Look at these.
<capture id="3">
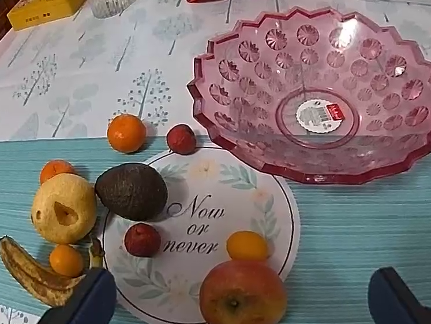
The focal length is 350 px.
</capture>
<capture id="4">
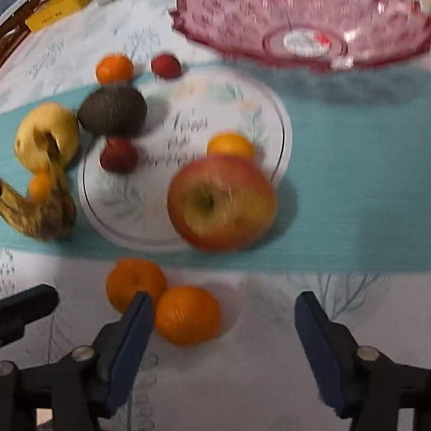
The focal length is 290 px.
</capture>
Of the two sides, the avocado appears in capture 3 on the left.
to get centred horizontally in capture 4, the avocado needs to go right.
